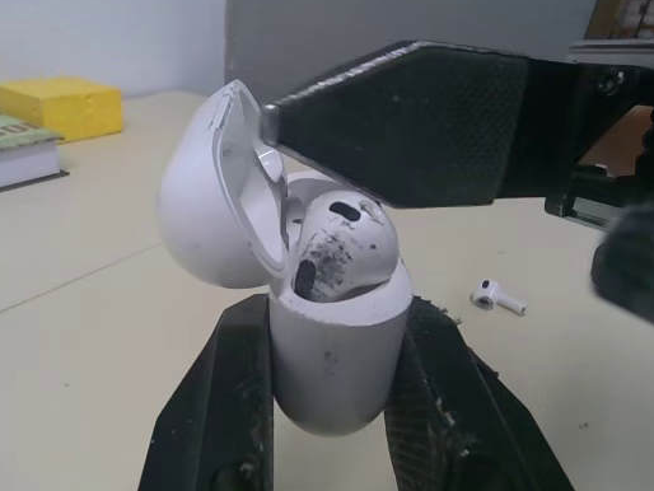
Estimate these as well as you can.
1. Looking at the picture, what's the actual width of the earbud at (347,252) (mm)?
14 millimeters
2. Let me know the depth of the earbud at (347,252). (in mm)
67 millimeters
